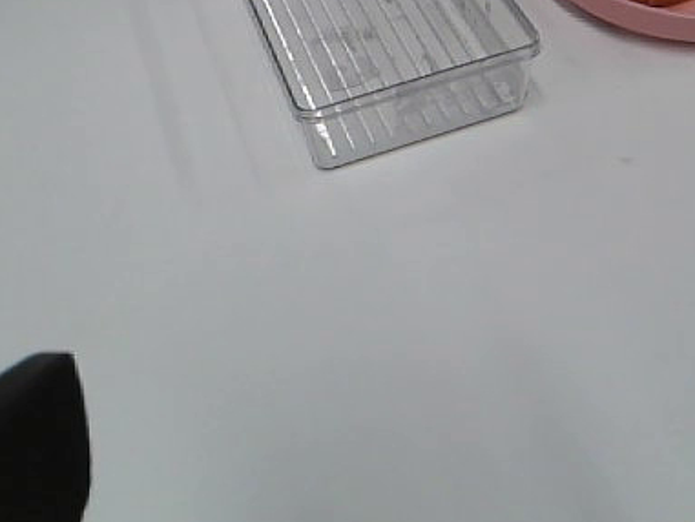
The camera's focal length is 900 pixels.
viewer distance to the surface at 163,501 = 382 millimetres
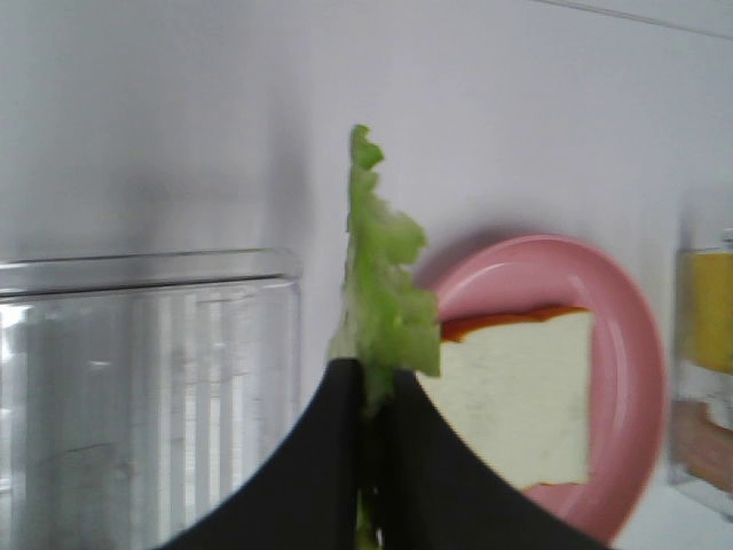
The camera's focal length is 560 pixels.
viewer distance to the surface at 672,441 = 423 millimetres
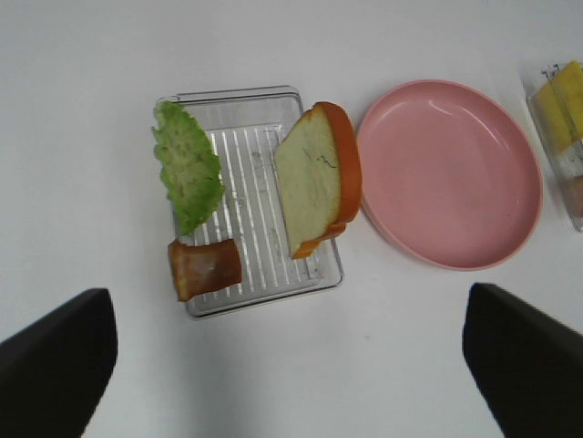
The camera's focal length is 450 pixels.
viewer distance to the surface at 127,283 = 390 millimetres
